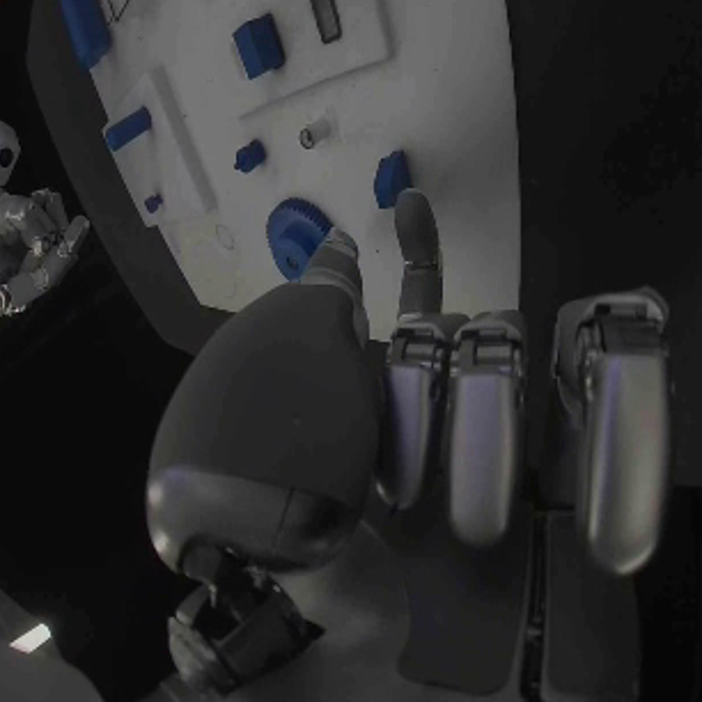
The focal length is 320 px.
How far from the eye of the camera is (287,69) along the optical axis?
131 mm

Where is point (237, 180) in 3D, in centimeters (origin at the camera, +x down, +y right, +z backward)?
(-10.0, -8.7, -21.1)

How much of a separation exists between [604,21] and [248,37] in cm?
15.5

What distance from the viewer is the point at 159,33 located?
0.15m

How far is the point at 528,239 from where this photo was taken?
5.60 inches

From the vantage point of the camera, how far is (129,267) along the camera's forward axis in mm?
488

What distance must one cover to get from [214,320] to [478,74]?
0.39m

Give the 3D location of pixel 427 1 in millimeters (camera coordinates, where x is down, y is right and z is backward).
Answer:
(-113, 31, -90)

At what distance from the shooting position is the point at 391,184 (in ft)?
0.43

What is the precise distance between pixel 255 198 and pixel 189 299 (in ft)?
0.83

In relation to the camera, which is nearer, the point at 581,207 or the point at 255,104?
the point at 581,207

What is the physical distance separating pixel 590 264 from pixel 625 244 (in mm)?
21

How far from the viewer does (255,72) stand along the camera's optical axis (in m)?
0.12

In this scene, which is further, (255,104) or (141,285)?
(141,285)

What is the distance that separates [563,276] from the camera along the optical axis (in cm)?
14.4

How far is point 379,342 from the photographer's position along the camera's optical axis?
0.26 meters

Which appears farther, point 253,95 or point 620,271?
point 253,95

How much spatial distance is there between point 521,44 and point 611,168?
0.200 ft

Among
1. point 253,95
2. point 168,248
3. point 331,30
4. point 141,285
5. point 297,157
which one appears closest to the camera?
point 331,30

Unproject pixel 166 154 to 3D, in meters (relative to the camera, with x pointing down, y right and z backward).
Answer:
(-0.124, -0.157, -0.212)

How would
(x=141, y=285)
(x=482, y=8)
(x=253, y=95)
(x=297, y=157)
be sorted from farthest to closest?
(x=141, y=285), (x=297, y=157), (x=253, y=95), (x=482, y=8)

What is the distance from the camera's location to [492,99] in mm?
106
